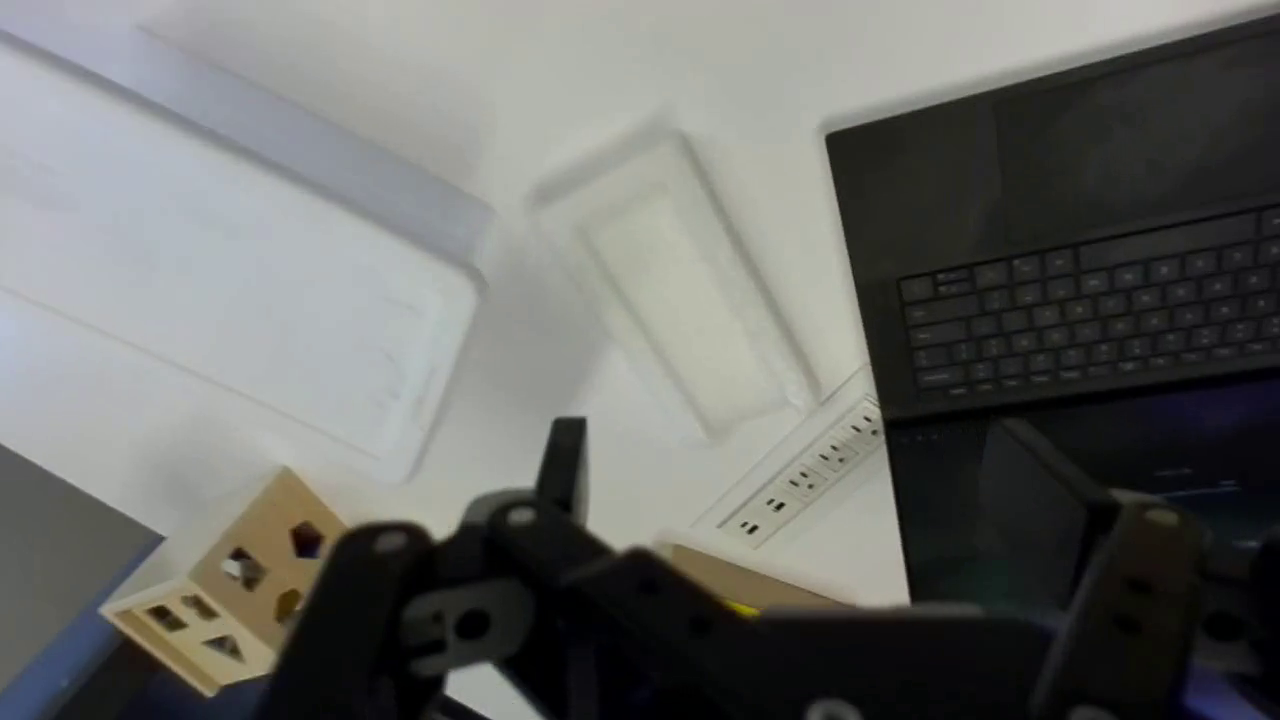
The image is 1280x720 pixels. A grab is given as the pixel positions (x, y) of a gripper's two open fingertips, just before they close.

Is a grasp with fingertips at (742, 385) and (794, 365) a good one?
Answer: No

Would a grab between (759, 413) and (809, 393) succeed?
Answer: No

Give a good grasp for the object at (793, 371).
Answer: [[753, 356], [807, 336]]

